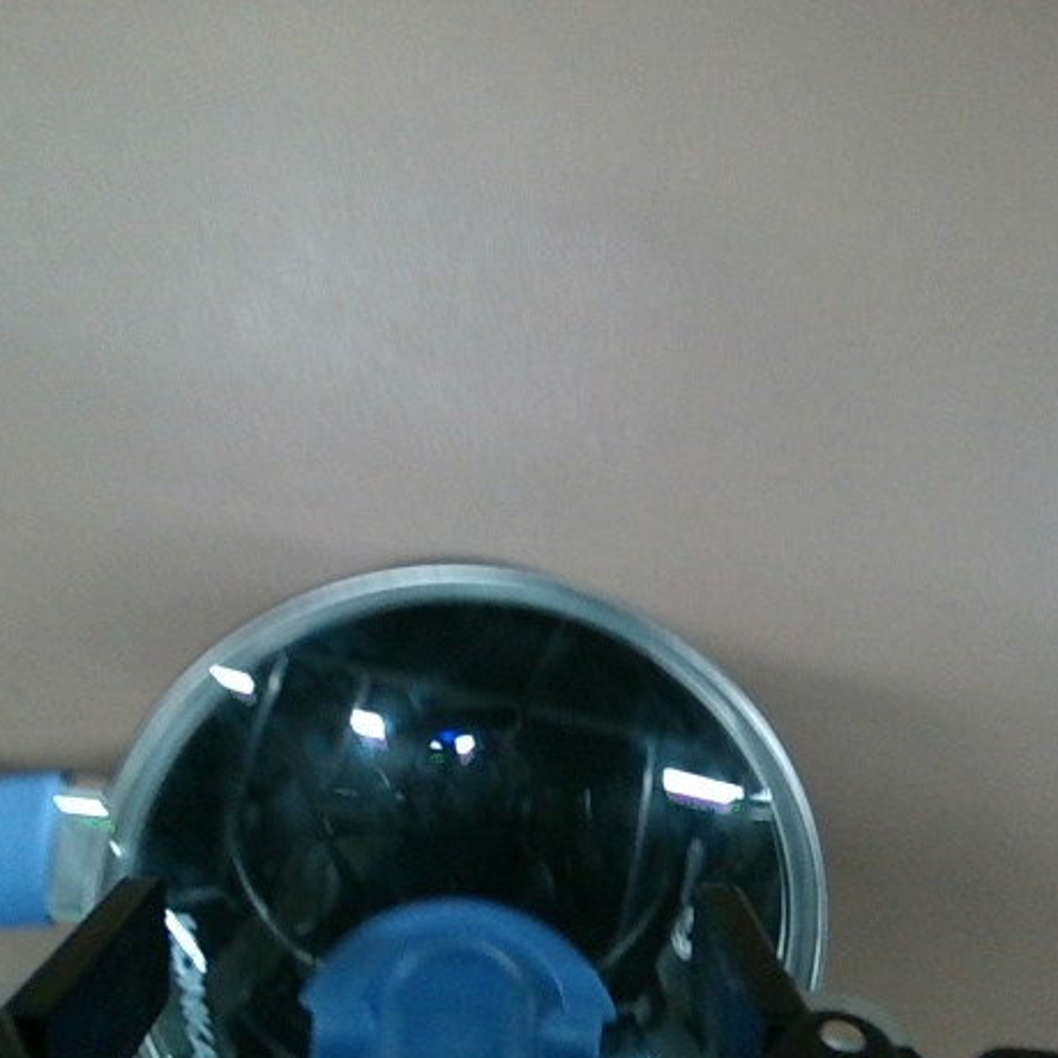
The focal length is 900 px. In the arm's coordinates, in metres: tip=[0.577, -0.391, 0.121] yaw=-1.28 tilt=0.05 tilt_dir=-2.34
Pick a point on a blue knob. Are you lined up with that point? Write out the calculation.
Blue knob: pixel (462, 1015)
Where the gripper would land: (444, 744)
Error right in the picture ≈ 0.004 m
Error up in the picture ≈ -0.020 m
Picture right, in the arm's axes = (cos(yaw), sin(yaw)) = (cos(-1.28), sin(-1.28)) = (0.287, -0.958)
Picture up, in the arm's axes = (-sin(yaw), cos(yaw)) = (0.958, 0.287)
Move = error right × picture right + error up × picture up = 0.004 × (0.287, -0.958) + (-0.020) × (0.958, 0.287) = (-0.018, -0.010) m
Goal = tip + move = (0.577, -0.391) + (-0.018, -0.010) = (0.559, -0.401) m
Distance to move = √((-0.018)² + (-0.010)²) = 0.021 m
Lined up (within 0.02 m)? 0.021 ≥ 0.02, so no
